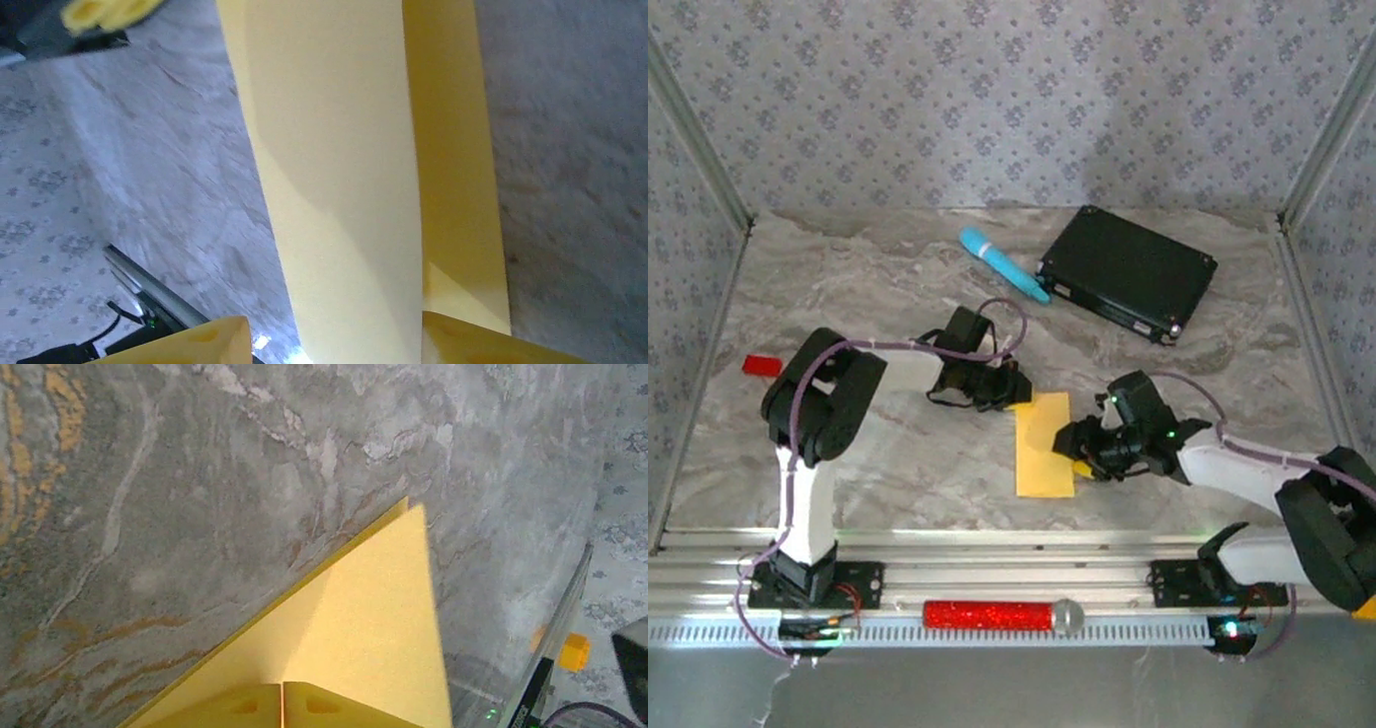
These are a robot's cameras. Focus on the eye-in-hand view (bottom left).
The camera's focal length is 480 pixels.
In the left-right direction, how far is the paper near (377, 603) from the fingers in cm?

From here, 2.6 cm right.

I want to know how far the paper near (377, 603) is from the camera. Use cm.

I'd estimate 12.9 cm.

